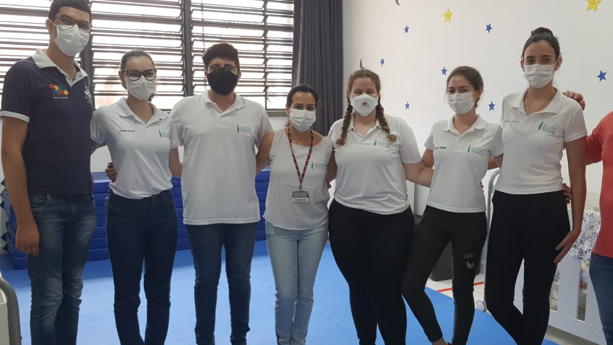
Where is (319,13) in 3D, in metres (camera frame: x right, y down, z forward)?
(0.16, -1.80, 6.43)

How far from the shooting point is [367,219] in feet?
8.54

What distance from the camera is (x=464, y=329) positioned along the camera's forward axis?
272 centimetres

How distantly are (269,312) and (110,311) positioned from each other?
105cm

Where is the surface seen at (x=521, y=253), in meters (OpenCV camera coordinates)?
(0.97, 0.36, 2.44)

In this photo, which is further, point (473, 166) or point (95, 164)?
point (95, 164)

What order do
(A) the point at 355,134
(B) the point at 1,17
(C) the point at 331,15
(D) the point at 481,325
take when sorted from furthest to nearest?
1. (C) the point at 331,15
2. (B) the point at 1,17
3. (D) the point at 481,325
4. (A) the point at 355,134

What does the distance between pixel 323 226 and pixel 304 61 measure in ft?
12.8

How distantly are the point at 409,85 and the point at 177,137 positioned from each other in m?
3.29

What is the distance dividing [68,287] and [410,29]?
408cm

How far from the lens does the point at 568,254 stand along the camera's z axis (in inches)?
124

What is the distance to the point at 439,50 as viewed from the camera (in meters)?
5.06

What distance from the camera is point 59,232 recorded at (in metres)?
2.34

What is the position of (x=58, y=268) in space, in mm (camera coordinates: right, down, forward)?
(-1026, 401, 2360)

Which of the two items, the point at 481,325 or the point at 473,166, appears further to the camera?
the point at 481,325

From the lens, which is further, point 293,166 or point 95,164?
point 95,164

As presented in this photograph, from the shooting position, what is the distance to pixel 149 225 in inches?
100

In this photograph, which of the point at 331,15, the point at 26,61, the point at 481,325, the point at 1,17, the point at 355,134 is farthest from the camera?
the point at 331,15

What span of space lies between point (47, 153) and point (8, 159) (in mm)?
135

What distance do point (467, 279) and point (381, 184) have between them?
621mm

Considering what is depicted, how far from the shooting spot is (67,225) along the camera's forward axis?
2.37m

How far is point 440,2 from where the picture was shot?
5.03m

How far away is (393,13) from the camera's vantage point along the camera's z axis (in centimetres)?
571
